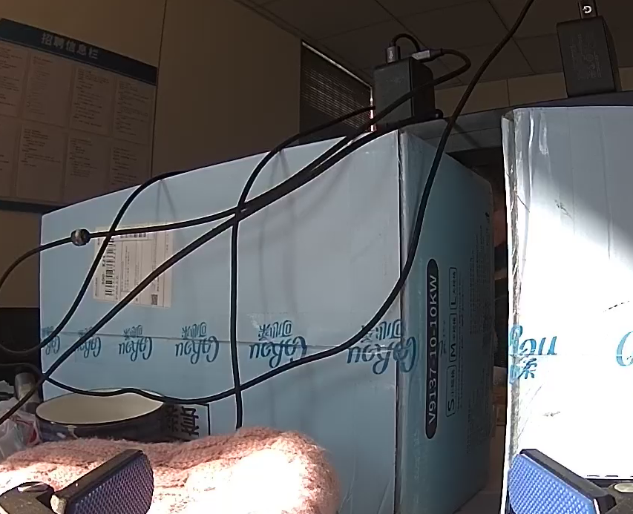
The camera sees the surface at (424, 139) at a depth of 35.9 cm.
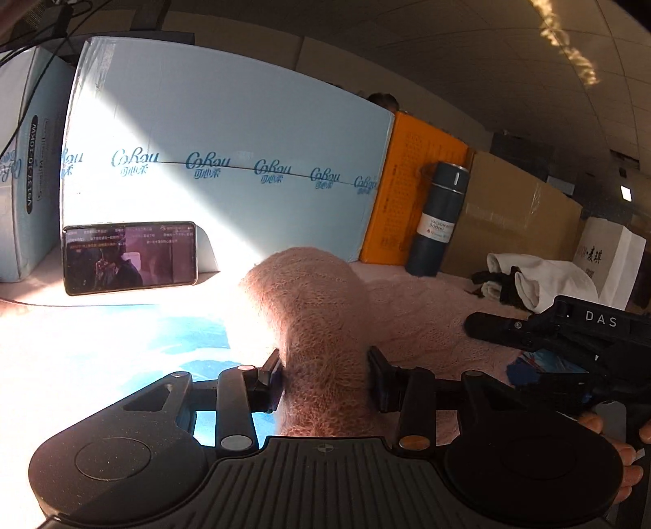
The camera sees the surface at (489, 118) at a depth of 429.5 cm.
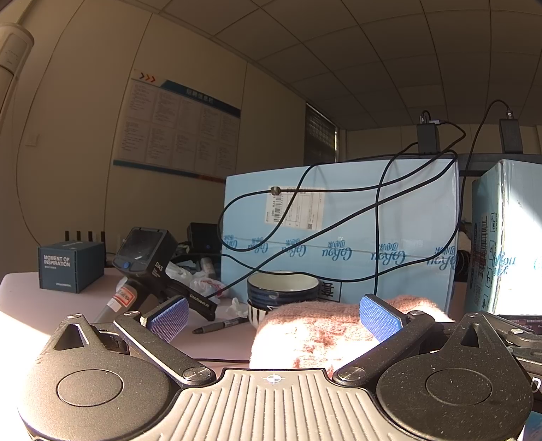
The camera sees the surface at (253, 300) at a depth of 37.9 cm.
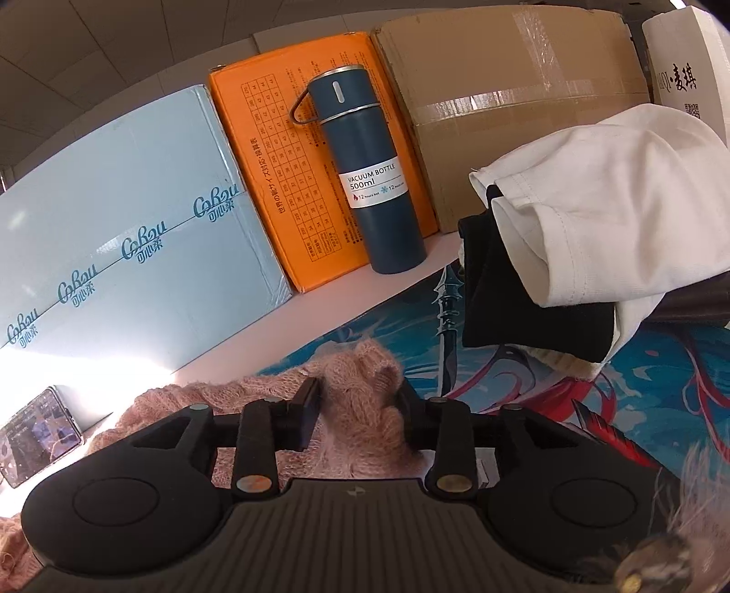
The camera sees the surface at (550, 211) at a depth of 12.1 cm.
